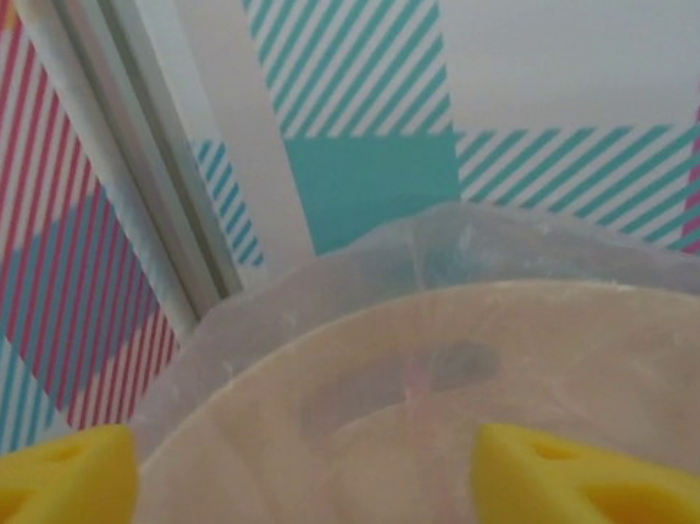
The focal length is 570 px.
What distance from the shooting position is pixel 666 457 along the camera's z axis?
0.238 m

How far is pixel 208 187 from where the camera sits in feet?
1.065

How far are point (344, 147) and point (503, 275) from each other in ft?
0.313

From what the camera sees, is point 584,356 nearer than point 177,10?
Yes

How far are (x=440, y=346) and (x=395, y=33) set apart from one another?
13.1 cm

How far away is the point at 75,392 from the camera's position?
11.40 inches

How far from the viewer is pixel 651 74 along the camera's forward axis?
0.207 meters

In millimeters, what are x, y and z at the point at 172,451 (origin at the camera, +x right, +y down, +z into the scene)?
(-61, 65, 191)

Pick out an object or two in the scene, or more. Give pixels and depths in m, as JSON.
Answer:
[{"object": "metal post", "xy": [120, 124], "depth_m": 0.274}]

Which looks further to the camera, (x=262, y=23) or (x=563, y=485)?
(x=262, y=23)

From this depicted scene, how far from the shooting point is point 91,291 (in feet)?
0.962

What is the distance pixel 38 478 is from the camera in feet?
0.227

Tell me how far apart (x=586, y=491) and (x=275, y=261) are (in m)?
0.282

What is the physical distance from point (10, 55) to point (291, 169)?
14.2 cm

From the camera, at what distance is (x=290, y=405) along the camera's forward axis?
9.04 inches

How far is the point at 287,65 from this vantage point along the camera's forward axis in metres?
0.257

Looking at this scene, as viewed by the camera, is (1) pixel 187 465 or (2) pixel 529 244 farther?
(2) pixel 529 244

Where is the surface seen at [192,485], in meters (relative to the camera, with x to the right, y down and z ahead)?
(-0.056, 0.080, 0.200)
